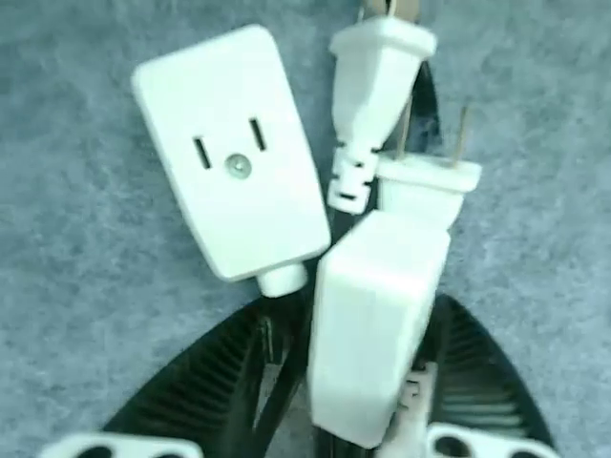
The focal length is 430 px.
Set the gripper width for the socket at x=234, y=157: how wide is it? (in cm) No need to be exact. Approximately 3 cm.
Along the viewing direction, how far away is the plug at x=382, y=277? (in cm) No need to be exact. Approximately 8 cm.
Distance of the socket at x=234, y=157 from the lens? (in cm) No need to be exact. Approximately 9 cm.
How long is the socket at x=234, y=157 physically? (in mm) Approximately 55 mm.
